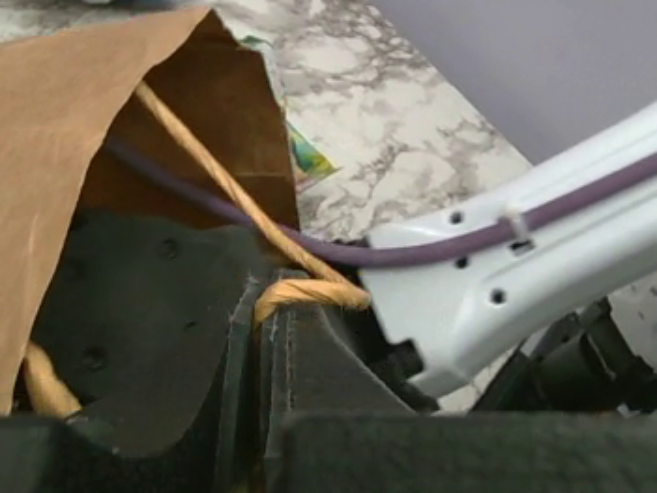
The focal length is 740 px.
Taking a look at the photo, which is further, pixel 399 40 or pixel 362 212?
pixel 399 40

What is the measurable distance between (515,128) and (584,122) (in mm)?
81

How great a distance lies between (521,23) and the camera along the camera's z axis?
812 millimetres

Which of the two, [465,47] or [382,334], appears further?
[465,47]

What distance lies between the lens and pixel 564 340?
2.176ft

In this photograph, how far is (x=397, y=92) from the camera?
78.4 cm

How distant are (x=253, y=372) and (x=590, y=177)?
20.1cm

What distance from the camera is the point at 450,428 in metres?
0.034

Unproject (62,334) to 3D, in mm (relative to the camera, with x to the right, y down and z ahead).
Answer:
(-67, 22, 183)

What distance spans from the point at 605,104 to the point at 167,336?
0.718 meters

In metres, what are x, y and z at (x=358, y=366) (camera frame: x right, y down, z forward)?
(0.004, 0.015, 0.095)

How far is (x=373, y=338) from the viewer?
10.74 inches

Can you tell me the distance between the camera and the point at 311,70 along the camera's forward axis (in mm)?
732

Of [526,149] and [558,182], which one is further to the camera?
[526,149]

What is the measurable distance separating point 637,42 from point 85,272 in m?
0.712

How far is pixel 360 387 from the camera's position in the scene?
0.287 feet

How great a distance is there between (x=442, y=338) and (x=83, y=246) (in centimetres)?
13.1

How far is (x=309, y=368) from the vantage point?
0.094m

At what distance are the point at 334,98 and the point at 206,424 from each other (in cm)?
66.9

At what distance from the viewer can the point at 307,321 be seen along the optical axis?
113 mm

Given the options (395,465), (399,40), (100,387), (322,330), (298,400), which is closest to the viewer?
(395,465)

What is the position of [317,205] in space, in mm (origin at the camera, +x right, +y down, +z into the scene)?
(-10, -36, 627)

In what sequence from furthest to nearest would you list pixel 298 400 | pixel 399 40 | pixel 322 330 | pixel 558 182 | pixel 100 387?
pixel 399 40 → pixel 558 182 → pixel 100 387 → pixel 322 330 → pixel 298 400
